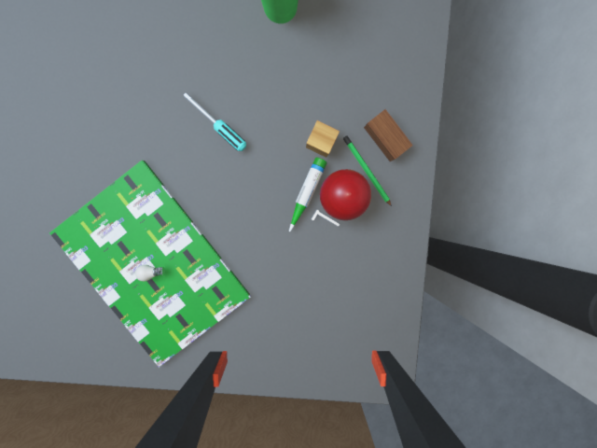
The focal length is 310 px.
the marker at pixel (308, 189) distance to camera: 0.416 meters
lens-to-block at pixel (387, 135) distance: 0.409 meters
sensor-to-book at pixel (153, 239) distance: 0.427 meters
